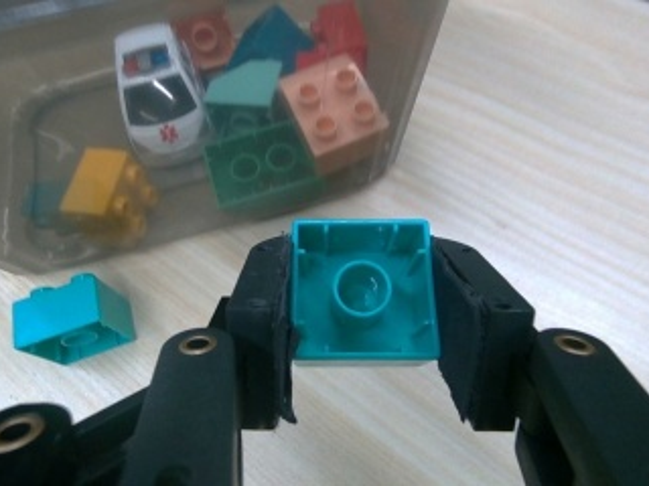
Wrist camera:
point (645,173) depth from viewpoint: 21.4 centimetres.
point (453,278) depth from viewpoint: 8.5 centimetres.
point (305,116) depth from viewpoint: 15.1 centimetres.
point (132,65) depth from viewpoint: 10.7 centimetres.
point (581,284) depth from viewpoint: 19.1 centimetres.
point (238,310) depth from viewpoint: 7.2 centimetres.
